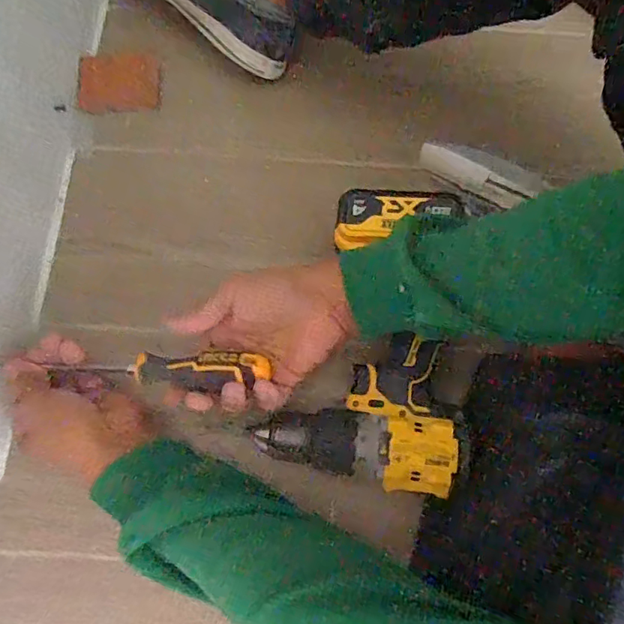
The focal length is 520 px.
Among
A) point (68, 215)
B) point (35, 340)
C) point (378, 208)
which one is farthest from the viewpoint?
point (68, 215)

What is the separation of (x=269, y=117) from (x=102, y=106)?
0.626ft

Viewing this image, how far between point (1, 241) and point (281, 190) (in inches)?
11.24

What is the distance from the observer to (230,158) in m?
0.58

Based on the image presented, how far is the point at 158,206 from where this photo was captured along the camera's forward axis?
55.6 cm

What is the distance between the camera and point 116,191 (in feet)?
1.85

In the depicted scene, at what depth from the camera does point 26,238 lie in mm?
527

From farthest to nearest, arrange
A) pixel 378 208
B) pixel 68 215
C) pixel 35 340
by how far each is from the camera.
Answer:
pixel 68 215
pixel 35 340
pixel 378 208

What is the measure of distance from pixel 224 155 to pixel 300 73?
128mm

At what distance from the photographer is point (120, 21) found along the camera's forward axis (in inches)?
24.14

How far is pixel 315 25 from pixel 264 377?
390mm

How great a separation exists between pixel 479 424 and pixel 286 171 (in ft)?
1.10

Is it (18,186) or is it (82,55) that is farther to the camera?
(82,55)

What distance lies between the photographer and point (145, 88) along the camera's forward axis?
603mm

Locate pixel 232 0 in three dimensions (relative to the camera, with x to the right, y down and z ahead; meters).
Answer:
(-0.083, -0.326, 0.545)

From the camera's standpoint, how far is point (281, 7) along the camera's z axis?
0.55m

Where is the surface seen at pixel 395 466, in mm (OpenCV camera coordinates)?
(68, 125, 422)

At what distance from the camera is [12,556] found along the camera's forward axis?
44.9cm

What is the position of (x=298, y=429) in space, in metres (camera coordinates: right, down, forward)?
(-0.012, 0.103, 0.456)

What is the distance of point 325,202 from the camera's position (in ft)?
1.86

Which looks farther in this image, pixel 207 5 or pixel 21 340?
pixel 207 5

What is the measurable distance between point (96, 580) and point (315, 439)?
0.723ft

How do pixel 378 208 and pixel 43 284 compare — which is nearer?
pixel 378 208
